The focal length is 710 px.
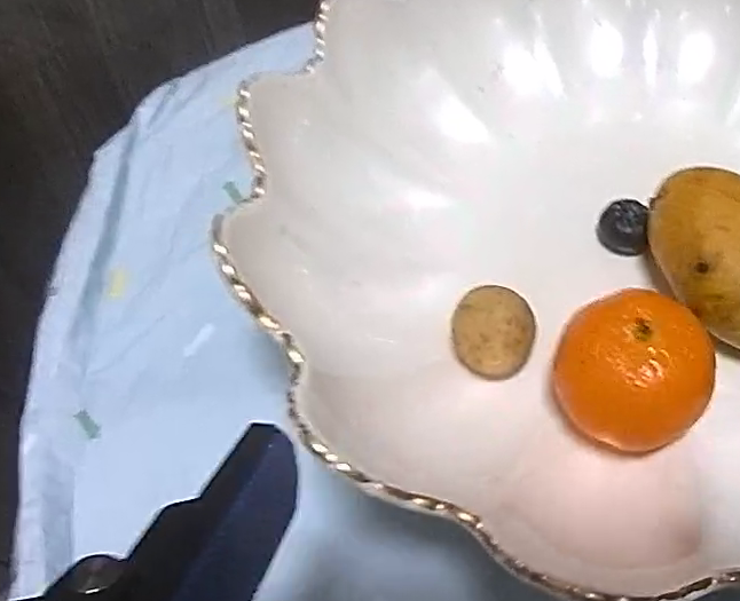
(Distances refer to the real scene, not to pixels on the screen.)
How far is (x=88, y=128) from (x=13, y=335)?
158 mm

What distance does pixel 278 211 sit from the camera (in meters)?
0.209

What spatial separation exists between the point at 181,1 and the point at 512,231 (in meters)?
0.250

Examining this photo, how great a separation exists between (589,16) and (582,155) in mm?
65

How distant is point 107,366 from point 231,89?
0.158m

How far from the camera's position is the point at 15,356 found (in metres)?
0.460

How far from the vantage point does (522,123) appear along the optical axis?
278 mm

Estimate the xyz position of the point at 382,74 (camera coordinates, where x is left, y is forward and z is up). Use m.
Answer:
(-0.003, 0.258, 0.085)

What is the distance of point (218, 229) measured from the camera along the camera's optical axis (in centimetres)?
18.3

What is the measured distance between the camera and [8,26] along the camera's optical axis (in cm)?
32.2

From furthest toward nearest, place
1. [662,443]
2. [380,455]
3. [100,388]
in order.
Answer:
[100,388], [662,443], [380,455]

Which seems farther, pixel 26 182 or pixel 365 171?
pixel 26 182

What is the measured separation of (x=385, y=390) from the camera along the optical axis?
0.640 feet

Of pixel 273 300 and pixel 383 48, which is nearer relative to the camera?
pixel 273 300

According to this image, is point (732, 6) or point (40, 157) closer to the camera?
point (732, 6)

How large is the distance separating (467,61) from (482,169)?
0.153ft

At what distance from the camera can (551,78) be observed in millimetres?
281

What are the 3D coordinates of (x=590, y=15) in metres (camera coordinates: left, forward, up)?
(-0.092, 0.276, 0.124)

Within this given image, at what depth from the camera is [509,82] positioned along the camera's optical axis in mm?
279

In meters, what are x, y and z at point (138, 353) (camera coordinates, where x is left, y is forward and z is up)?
(0.086, 0.249, -0.020)

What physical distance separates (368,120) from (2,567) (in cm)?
58.7

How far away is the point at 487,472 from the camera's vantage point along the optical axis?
0.185 meters

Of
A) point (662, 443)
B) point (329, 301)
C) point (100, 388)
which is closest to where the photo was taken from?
point (662, 443)
